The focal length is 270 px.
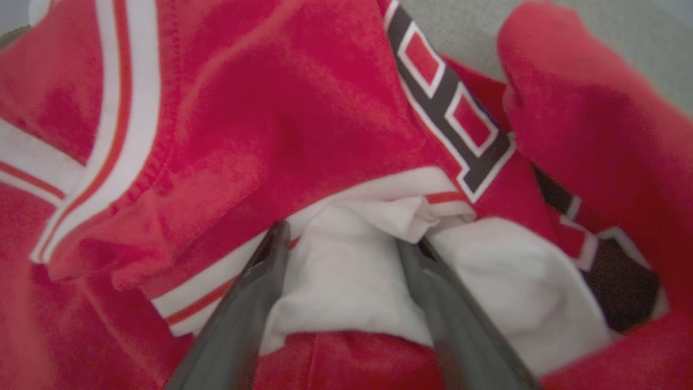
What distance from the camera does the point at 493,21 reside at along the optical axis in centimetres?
13.6

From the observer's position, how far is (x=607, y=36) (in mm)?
141

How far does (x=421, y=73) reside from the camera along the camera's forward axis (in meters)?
0.099
